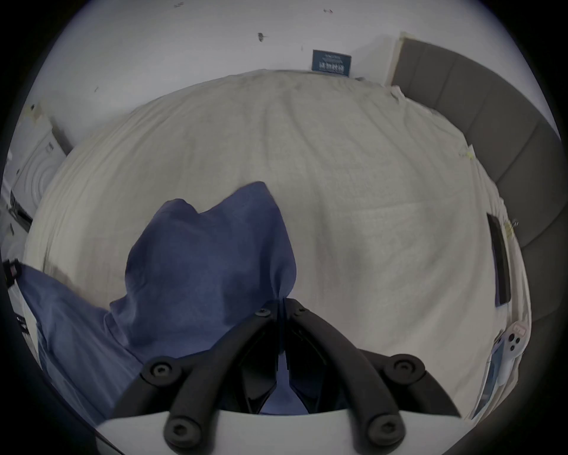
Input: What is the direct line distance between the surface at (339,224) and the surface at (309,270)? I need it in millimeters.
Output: 51
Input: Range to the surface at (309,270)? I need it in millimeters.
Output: 132
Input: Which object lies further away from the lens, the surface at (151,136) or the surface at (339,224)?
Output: surface at (151,136)
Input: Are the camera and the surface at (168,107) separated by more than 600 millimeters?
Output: No.
